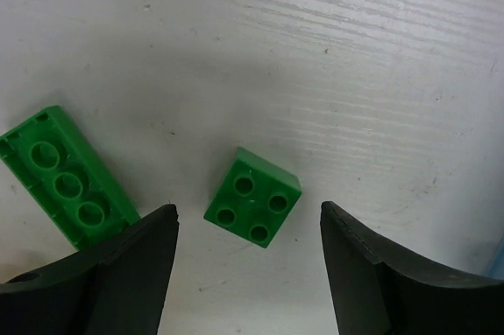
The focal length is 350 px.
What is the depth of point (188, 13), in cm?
14.1
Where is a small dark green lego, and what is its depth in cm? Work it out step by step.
Location: (258, 193)
Edge pixels: (237, 234), (273, 164)
Size in the image = sqrt((273 - 237)**2 + (234 - 164)**2) = 79 px
Real size ~ 3.4 cm
Distance = focal length * real size / size in the image = 350 * 3.4 / 79 = 15.1 cm
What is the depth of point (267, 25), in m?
0.143
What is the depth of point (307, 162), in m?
0.162
